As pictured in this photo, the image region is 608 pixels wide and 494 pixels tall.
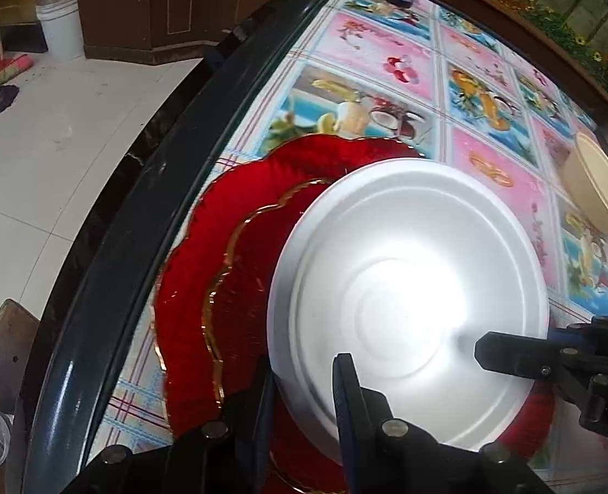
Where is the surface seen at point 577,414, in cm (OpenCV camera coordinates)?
(23.1, 13.4, 18.5)

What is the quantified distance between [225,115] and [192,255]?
130mm

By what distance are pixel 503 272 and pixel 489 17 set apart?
1314 millimetres

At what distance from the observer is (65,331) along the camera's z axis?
13.5 centimetres

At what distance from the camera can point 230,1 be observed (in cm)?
111.2

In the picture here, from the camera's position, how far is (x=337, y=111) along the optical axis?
249 mm

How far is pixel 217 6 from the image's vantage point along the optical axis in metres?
1.138

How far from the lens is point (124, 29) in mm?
1088

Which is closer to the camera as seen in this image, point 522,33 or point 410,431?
point 410,431

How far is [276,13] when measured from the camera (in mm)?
306

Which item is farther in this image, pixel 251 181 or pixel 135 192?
pixel 135 192

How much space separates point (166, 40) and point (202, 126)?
55.46 inches

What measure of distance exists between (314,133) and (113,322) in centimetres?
17.8

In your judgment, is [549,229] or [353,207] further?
[549,229]

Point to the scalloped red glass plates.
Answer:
(221, 257)

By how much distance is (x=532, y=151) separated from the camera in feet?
1.049

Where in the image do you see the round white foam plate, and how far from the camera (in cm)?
(409,306), 16.0 cm

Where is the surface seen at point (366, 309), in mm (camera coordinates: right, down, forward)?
(30, 29, 154)

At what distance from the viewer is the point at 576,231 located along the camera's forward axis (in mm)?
282
